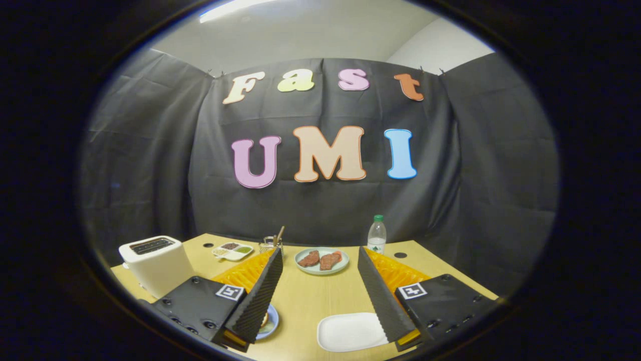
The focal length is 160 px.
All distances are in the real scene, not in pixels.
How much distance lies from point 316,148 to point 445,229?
3.175 feet

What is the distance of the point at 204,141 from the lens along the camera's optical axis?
2.839 ft

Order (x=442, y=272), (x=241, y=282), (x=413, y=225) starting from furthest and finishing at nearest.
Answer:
1. (x=413, y=225)
2. (x=442, y=272)
3. (x=241, y=282)

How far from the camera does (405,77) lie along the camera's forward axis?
2.744ft

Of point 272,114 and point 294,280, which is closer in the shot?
point 294,280

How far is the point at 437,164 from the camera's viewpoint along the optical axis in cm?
78.3

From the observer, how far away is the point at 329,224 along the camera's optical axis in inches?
33.43

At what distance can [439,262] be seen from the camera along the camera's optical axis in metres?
0.458

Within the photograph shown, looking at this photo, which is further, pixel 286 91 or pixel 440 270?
pixel 286 91

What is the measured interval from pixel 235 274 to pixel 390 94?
3.874 ft

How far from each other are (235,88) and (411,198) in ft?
4.845

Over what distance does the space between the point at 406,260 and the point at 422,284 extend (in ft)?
1.985

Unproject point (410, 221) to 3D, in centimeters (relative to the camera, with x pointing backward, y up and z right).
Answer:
(-79.2, -21.9, 47.1)

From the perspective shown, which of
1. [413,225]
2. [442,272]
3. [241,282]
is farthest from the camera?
[413,225]

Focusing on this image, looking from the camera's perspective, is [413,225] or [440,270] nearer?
[440,270]

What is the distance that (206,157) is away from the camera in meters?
0.866

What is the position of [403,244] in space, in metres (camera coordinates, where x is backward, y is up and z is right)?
(-0.694, -0.323, 0.385)

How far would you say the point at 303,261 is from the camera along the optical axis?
563 mm

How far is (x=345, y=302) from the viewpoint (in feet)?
1.104

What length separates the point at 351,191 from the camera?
0.846m

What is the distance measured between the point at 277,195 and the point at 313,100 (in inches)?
26.50

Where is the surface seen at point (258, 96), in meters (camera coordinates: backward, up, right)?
(-0.877, 0.698, -0.445)

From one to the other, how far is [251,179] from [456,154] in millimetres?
1276
